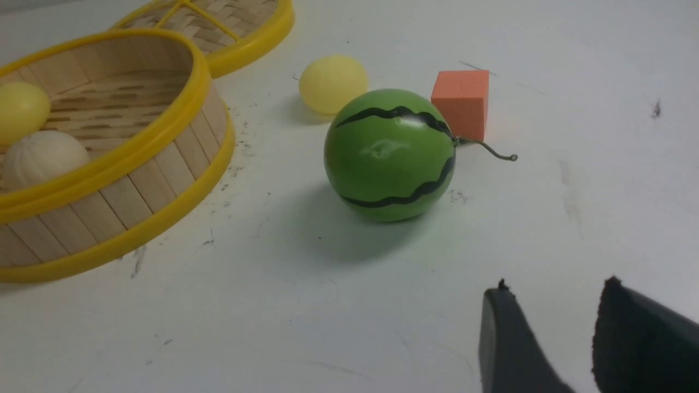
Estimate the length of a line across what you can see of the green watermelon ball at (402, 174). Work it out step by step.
True size ~ 7.0 cm
Edges: (374, 220), (441, 113)
Size in the image = sqrt((441 - 374)**2 + (220 - 113)**2) = 126 px
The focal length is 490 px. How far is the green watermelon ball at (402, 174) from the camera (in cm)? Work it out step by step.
Distance from the camera = focal length * true size / size in the image = 490 * 7.0 / 126 = 27.2 cm
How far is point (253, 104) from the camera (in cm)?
43.4
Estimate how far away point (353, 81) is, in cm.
38.5
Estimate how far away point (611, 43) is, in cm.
40.5
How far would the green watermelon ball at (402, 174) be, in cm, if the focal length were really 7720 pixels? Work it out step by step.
Distance from the camera = focal length * true size / size in the image = 7720 * 7.0 / 126 = 428.9 cm
